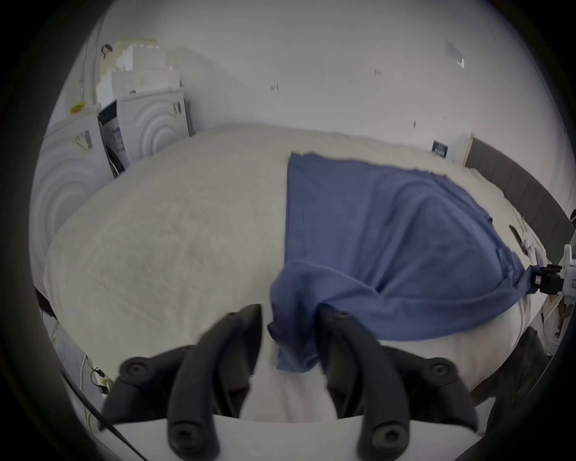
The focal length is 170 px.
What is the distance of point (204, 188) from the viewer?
0.29 m

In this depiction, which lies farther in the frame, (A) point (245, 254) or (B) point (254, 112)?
(B) point (254, 112)

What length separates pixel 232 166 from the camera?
0.37 metres

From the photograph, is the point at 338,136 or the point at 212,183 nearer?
the point at 212,183

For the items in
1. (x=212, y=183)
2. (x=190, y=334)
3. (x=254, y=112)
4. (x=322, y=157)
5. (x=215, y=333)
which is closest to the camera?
(x=215, y=333)

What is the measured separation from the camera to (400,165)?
470 millimetres

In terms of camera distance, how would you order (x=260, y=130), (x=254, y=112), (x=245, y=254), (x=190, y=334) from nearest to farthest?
(x=190, y=334) < (x=245, y=254) < (x=260, y=130) < (x=254, y=112)

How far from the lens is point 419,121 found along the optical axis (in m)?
0.81

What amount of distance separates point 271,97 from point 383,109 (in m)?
0.74

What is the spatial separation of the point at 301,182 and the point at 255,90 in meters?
0.99

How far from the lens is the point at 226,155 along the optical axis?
438 millimetres

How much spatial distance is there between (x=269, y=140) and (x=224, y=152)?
7.47 inches

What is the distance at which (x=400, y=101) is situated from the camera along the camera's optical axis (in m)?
0.76

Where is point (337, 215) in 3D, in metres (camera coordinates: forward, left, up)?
(0.241, -0.071, 0.023)

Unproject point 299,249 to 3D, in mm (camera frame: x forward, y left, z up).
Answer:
(196, -13, -22)

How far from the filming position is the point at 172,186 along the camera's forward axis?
0.990ft

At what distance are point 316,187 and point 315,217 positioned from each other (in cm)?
8.4

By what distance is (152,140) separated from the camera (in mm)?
614

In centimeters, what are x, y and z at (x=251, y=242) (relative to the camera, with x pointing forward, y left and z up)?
(20.1, 4.4, -1.4)

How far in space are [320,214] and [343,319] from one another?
0.18 meters

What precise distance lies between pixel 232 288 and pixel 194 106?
1.35m

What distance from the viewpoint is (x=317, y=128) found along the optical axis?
97.8cm

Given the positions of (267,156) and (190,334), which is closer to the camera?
(190,334)
